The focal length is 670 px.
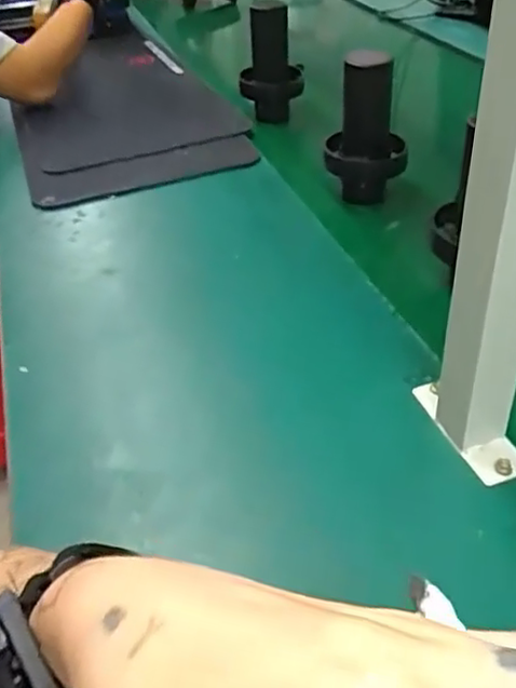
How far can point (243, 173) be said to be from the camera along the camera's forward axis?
839 mm

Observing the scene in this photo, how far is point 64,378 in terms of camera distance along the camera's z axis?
604mm

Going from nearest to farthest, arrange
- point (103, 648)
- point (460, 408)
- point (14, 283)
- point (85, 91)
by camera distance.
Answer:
point (103, 648), point (460, 408), point (14, 283), point (85, 91)

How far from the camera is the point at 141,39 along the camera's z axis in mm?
1248

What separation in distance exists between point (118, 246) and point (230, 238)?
126 mm

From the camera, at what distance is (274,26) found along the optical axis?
0.88 metres

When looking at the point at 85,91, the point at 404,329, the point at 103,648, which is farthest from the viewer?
the point at 85,91

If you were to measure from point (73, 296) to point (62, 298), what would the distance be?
0.47 inches

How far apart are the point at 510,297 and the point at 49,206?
571mm

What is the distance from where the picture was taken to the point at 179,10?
1519 mm

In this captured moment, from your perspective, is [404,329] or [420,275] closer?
[404,329]

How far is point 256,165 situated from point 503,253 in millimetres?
503

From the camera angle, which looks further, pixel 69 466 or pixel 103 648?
pixel 69 466

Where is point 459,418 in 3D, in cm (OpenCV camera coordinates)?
(15.9, 5.7, 53.8)

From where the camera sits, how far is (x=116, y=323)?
665 millimetres

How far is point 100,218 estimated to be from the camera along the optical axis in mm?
775

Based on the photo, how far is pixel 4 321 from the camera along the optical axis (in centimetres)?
63.8

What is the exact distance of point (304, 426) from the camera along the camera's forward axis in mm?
573

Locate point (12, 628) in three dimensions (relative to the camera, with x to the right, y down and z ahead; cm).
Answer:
(-7.9, 9.0, 23.7)

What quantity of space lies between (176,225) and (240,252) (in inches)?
3.66

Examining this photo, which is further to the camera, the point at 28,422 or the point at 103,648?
the point at 28,422

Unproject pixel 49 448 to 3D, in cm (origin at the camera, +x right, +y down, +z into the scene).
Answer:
(-16.3, 7.9, 55.1)

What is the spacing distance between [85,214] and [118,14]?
730 mm
